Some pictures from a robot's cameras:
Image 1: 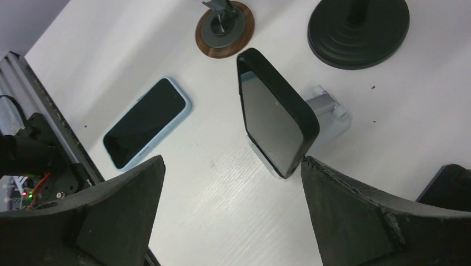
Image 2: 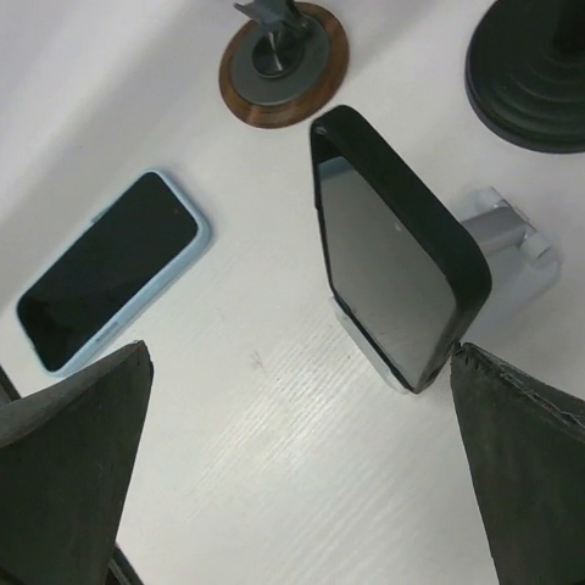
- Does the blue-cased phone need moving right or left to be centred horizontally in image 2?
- Right.
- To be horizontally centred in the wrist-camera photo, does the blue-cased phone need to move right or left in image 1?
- Right.
